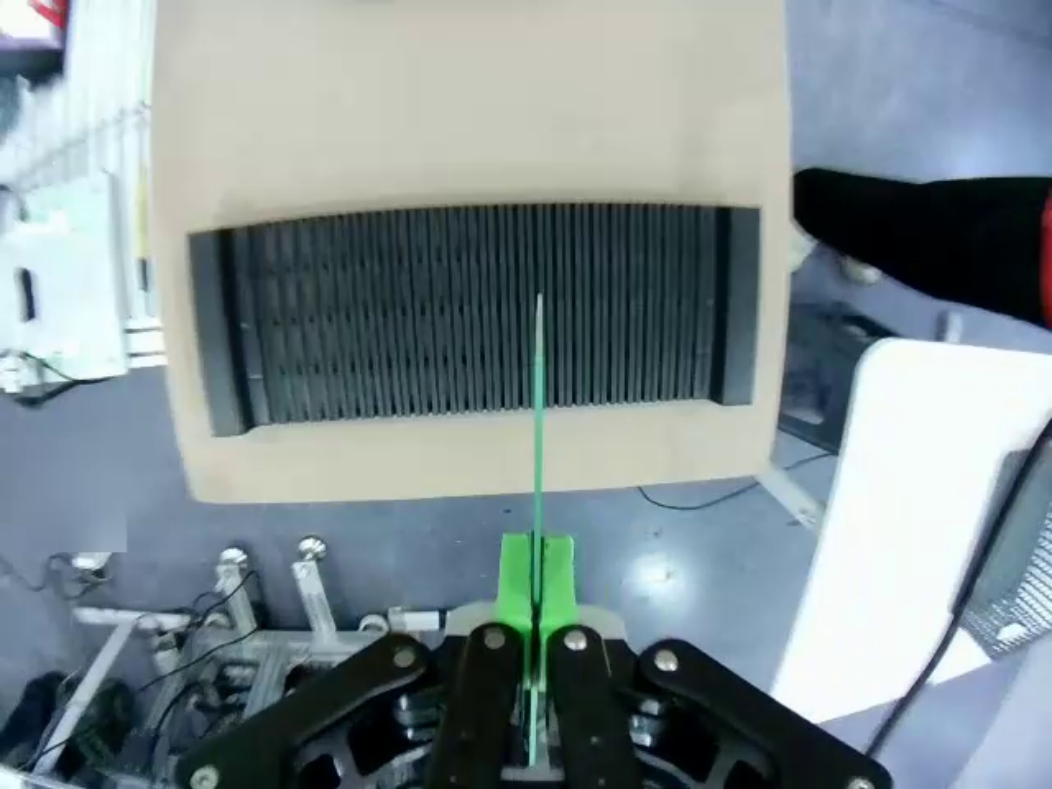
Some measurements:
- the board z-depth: 49.2 cm
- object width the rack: 17.7 cm
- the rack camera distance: 47.2 cm
